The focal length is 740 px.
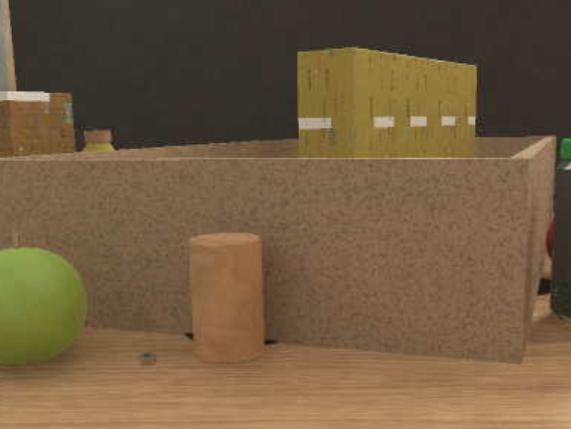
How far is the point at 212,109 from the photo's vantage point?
122.6cm

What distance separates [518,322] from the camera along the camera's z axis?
0.426 metres

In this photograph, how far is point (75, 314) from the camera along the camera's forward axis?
446 mm

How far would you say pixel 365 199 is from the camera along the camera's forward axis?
45.1cm

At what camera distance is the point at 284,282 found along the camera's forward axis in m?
0.477

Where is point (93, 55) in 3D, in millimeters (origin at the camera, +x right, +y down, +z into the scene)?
(-307, -253, 1219)

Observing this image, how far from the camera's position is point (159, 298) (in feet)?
1.683

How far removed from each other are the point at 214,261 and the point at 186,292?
0.274 ft

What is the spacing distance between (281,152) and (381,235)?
25.98 inches

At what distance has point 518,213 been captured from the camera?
0.419 m

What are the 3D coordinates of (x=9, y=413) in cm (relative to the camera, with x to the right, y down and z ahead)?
(-14.0, 10.1, 37.5)

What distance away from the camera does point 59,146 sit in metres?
0.829
